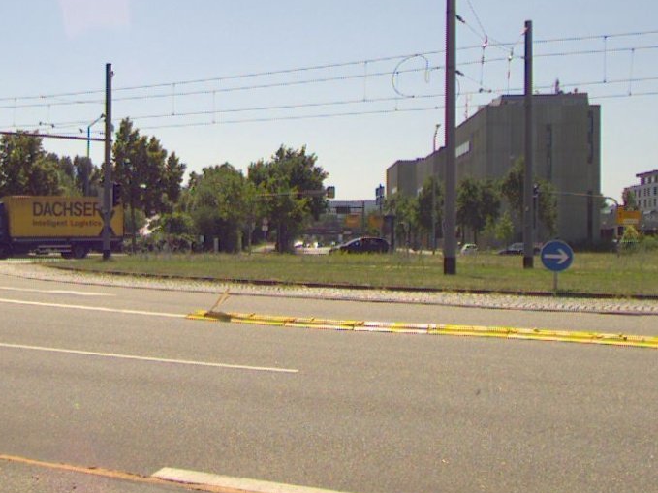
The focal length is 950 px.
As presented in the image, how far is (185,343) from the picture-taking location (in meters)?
10.9

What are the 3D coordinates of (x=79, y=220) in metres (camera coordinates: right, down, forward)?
(-15.04, -1.50, 56.46)

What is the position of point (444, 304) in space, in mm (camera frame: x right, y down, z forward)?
(1778, 893, 16324)

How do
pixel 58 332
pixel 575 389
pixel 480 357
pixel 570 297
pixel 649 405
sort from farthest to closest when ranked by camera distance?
pixel 570 297, pixel 58 332, pixel 480 357, pixel 575 389, pixel 649 405

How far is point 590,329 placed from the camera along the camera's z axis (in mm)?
12988

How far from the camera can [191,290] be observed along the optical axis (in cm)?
1820

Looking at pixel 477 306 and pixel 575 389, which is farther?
pixel 477 306

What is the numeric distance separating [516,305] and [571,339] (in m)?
4.28

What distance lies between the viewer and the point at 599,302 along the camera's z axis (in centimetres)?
1727

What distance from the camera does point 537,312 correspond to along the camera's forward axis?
15.3 m

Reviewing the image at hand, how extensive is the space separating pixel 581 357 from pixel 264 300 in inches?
264

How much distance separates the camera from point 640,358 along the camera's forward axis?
10.7 m

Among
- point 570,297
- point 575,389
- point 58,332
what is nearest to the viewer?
point 575,389

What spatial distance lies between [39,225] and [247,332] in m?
46.0

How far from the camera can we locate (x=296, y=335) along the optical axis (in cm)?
1181

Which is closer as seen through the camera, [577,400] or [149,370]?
[577,400]

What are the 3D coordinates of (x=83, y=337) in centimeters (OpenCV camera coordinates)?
(-289, 106, 1105)

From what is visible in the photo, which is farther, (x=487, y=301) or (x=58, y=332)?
(x=487, y=301)

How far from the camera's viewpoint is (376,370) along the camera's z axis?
932 cm

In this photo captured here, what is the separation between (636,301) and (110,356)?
404 inches

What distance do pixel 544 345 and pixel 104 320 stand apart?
5529 mm

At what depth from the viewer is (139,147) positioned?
2847 inches

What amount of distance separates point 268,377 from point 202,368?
0.68 m
